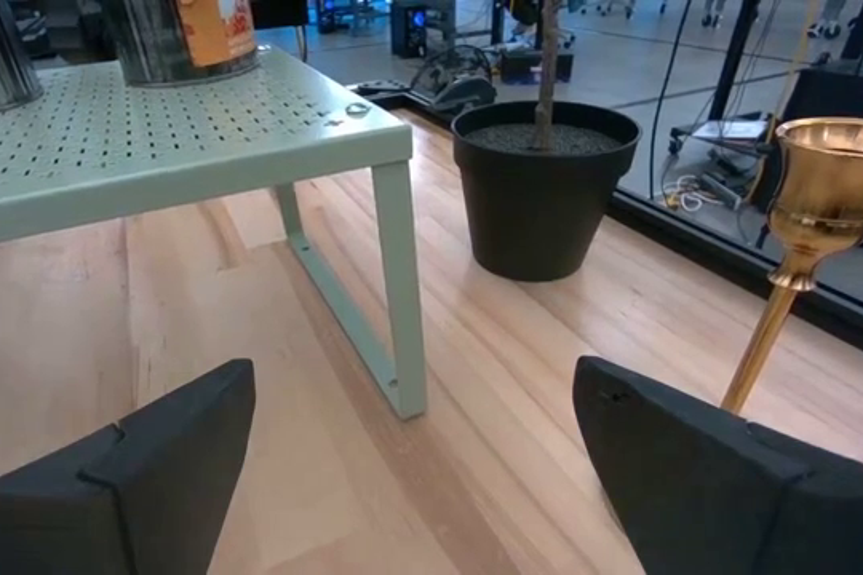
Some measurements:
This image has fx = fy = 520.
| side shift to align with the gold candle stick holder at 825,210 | 108 mm right. |
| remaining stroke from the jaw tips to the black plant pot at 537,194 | 217 mm. |
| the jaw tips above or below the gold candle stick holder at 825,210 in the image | Below. |
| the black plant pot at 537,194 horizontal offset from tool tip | 91 mm right. |
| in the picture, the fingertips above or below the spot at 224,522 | Above. |
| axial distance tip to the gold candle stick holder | 36 mm. |
